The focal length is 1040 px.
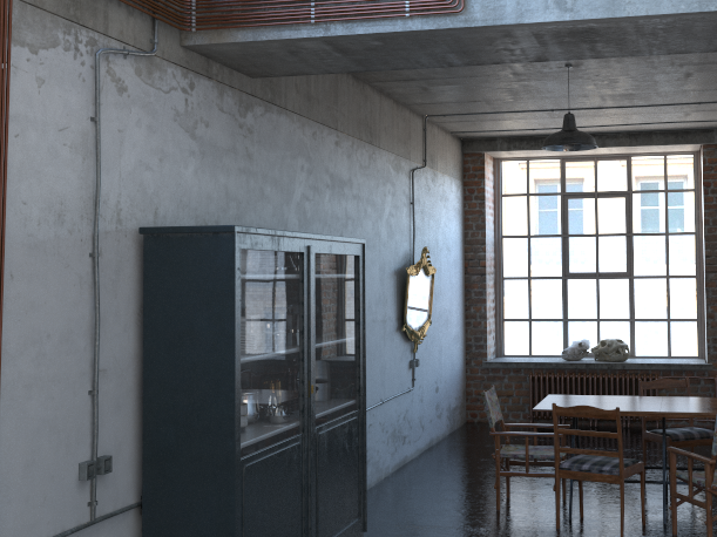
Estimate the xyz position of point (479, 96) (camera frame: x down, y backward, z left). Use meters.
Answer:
(-1.82, -10.86, -1.28)

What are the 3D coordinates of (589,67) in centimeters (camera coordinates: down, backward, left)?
(-183, -928, -210)

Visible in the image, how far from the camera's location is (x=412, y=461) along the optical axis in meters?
11.4

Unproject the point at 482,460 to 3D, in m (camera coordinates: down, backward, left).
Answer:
(2.08, -11.34, -1.36)

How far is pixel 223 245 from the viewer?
5.69 meters

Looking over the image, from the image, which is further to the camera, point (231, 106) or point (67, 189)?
point (231, 106)

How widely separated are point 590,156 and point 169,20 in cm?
936

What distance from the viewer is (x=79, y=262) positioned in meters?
5.34

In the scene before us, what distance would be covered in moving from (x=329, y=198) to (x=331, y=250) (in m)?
1.81

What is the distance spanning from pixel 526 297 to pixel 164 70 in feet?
31.1

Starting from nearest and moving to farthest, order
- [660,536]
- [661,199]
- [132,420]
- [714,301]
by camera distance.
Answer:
1. [132,420]
2. [660,536]
3. [714,301]
4. [661,199]

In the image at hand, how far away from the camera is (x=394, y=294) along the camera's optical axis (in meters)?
10.9

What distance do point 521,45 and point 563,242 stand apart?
8.65 m

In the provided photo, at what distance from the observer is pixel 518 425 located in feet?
30.8

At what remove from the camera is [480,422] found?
1420 cm

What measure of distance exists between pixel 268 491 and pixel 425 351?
20.2 ft

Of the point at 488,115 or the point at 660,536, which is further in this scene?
the point at 488,115

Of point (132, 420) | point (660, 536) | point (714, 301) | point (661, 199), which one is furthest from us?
point (661, 199)

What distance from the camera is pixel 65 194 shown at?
5.23 m

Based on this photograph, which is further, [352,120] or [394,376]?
[394,376]

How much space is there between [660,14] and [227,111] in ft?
9.67

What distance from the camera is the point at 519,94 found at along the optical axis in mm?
10710

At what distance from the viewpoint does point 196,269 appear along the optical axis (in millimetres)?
5739
